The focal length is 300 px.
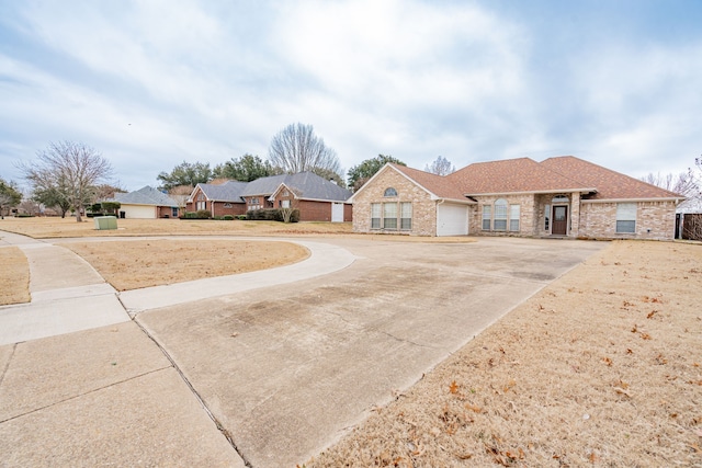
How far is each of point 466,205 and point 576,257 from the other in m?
13.3

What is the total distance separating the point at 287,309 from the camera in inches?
193

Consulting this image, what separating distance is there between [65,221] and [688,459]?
4283cm

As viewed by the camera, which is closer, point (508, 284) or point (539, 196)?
point (508, 284)

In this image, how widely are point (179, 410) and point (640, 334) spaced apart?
17.0ft

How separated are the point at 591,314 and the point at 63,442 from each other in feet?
20.3

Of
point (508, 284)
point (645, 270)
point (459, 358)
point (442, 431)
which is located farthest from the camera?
point (645, 270)

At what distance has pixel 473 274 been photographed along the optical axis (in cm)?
776

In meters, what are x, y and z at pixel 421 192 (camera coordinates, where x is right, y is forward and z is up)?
(5.13, 21.47, 3.02)

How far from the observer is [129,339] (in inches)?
146

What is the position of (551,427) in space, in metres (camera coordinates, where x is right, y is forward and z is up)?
(1.40, 2.07, -1.36)

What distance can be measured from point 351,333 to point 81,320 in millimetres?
3963

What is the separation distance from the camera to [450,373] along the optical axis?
283 cm

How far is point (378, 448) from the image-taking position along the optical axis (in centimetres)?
189

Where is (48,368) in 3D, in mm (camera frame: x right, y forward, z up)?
(-2994, 2934, -1337)

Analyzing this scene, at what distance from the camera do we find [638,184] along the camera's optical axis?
65.2 feet

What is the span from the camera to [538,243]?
55.4 feet

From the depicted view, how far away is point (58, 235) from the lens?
1803 cm

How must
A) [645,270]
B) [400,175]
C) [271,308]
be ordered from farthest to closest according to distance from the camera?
[400,175] > [645,270] > [271,308]

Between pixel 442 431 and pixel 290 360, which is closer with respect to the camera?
pixel 442 431

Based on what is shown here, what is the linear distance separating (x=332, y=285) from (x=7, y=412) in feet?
16.0

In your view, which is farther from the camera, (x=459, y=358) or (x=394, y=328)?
(x=394, y=328)

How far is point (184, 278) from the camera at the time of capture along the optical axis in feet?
23.1
